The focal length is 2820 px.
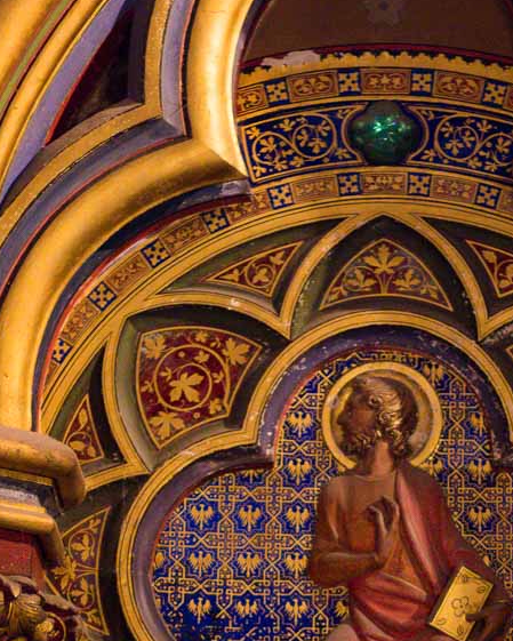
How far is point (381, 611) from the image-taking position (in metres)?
8.28

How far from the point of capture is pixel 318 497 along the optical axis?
8.41 m

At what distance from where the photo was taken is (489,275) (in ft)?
28.0

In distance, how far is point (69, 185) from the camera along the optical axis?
27.1 feet

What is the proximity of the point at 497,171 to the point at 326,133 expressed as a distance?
1.75 feet

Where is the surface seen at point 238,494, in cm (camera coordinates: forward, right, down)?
(843, -6, 52)

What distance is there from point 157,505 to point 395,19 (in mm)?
1653

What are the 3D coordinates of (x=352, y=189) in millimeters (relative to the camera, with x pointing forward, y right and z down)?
(8591, 292, -399)

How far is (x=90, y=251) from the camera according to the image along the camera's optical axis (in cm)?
836

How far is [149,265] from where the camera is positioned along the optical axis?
28.0ft

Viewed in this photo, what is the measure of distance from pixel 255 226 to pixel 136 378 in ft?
1.91

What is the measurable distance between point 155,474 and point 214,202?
2.76 ft

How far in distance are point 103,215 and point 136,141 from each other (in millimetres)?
238

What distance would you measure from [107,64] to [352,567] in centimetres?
166

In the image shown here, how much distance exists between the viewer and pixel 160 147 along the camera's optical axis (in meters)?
8.31

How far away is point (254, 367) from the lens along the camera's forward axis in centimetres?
851

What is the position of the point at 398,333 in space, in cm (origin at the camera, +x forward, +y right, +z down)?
(853, 43, 4)

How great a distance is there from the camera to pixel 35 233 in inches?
324
